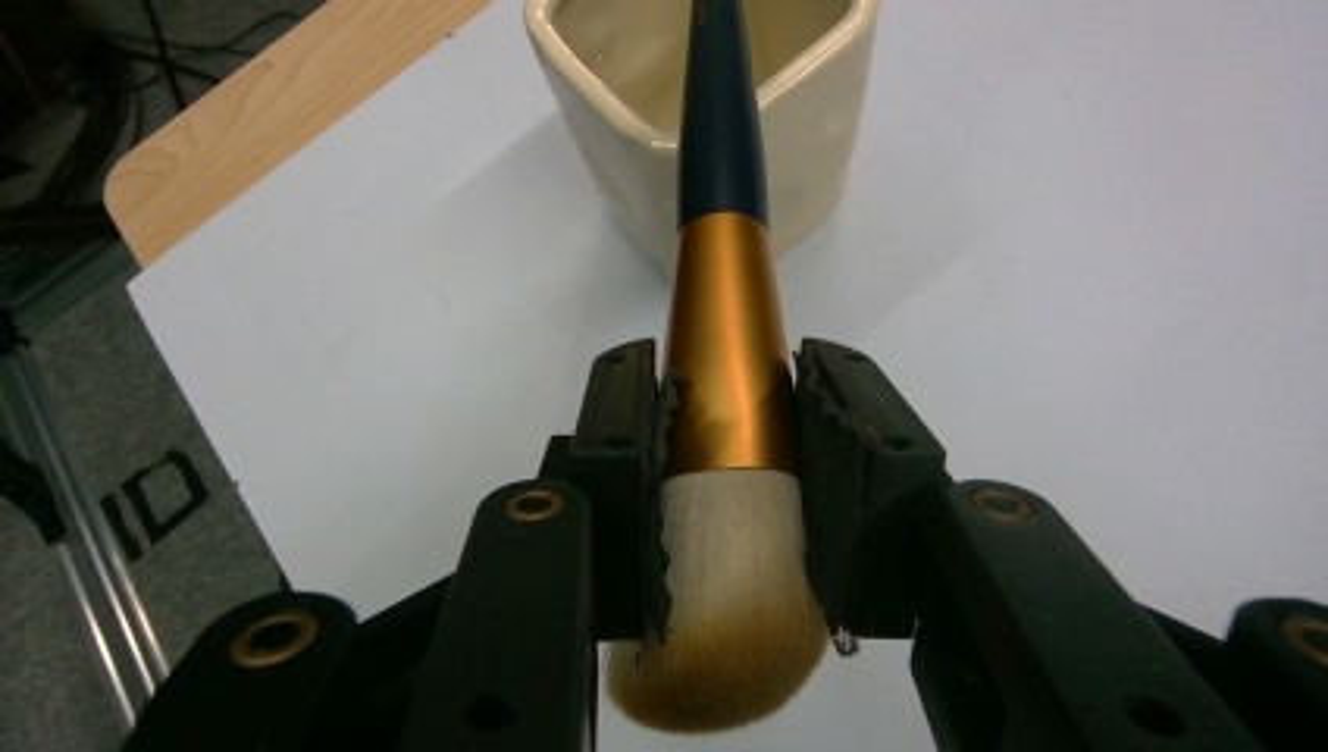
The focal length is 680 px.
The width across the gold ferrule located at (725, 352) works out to 1.8 cm.
